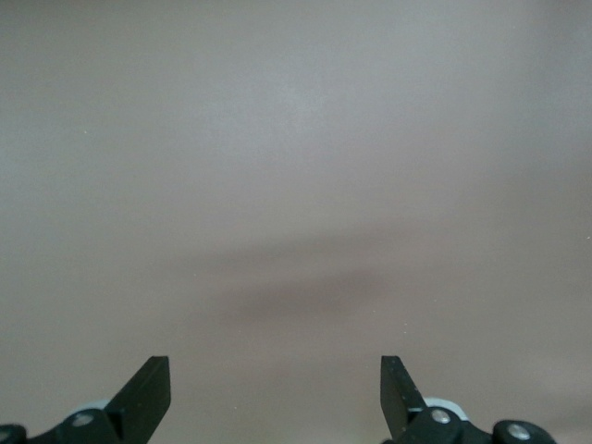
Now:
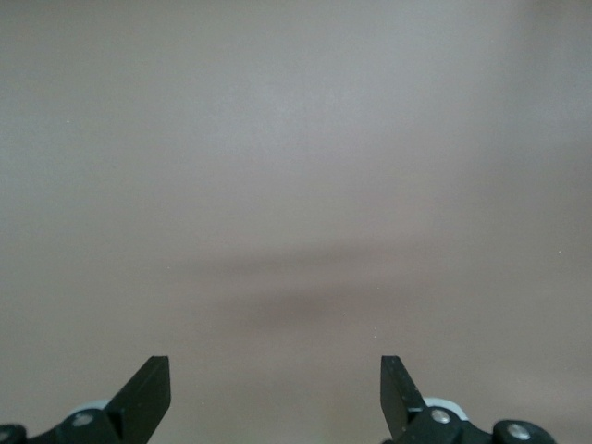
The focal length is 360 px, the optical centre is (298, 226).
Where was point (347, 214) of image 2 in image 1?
[372, 211]
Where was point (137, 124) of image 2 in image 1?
[156, 131]
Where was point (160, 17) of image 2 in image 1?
[174, 20]
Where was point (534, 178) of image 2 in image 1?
[560, 166]
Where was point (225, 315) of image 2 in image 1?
[253, 319]
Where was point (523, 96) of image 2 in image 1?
[546, 82]
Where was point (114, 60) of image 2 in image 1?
[129, 67]
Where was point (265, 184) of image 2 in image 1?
[288, 185]
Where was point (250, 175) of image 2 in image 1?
[273, 176]
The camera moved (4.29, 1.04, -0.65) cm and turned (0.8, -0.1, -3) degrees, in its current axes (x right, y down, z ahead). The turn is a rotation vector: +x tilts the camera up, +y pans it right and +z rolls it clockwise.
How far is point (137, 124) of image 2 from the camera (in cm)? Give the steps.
In image 1: (156, 131)
Lens distortion: small
Corrected for the turn = (156, 131) rotated by (-0.8, 0.1, 3) degrees = (162, 129)
Shift in x = 162 − 137 = 25 px
Pixels from centre = 162 − 298 = -136 px
Depth = (focal length × move right − pixels from centre × move ahead) / shift = (360 × 4.29 − (-136) × (-0.65)) / 25 = (1544.4 − 88.4) / 25 = 1456 / 25 = 58.2 cm
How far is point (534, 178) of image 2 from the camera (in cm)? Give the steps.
In image 1: (560, 166)
Lens distortion: small
Corrected for the turn = (560, 166) rotated by (-0.8, 0.1, 3) degrees = (563, 185)
Shift in x = 563 − 534 = 29 px
Pixels from centre = 563 − 298 = 265 px
Depth = (focal length × move right − pixels from centre × move ahead) / shift = (360 × 4.29 − 265 × (-0.65)) / 29 = (1544.4 − (-172.25)) / 29 = 1716.65 / 29 = 59.2 cm
